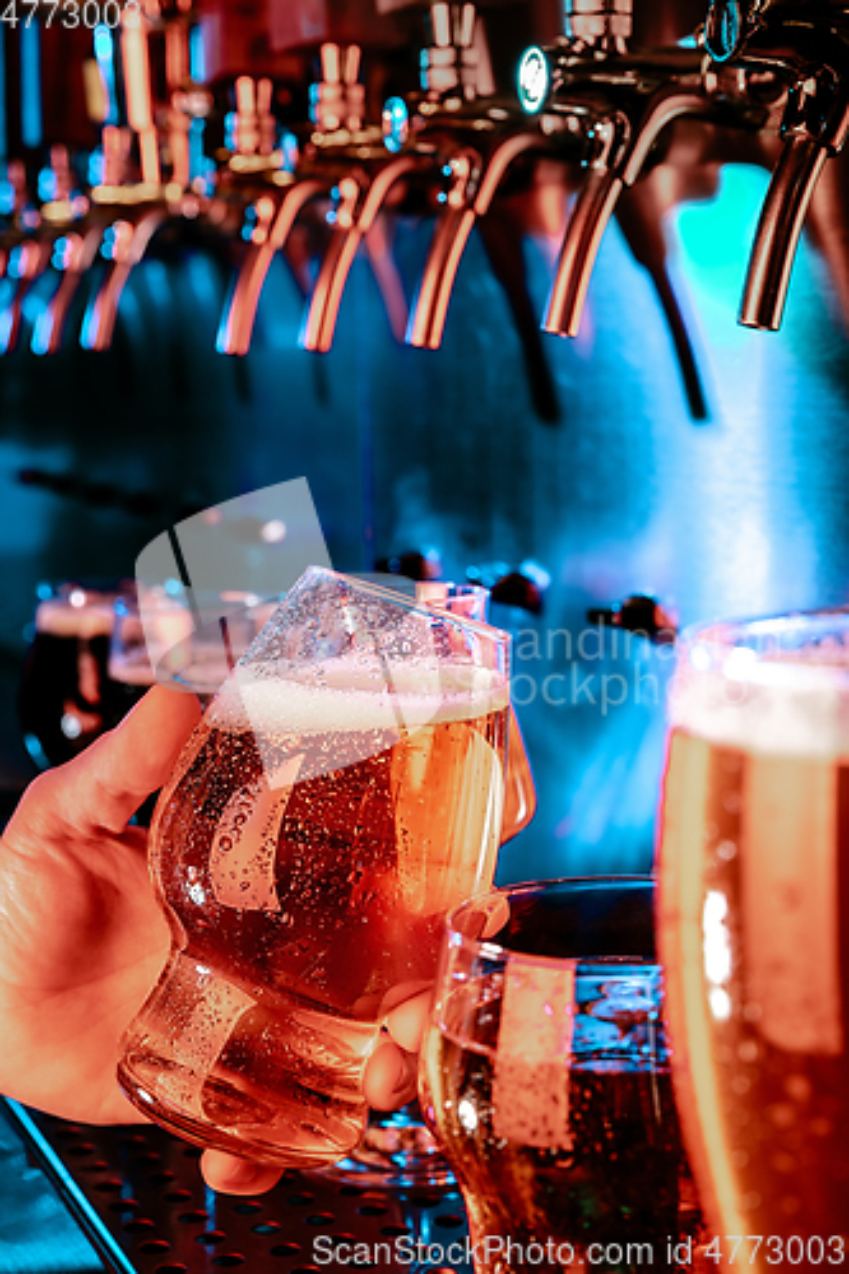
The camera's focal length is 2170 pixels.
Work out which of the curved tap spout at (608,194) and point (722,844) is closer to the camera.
point (722,844)
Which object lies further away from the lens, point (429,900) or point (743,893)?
point (429,900)
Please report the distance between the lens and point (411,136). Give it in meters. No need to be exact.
0.88
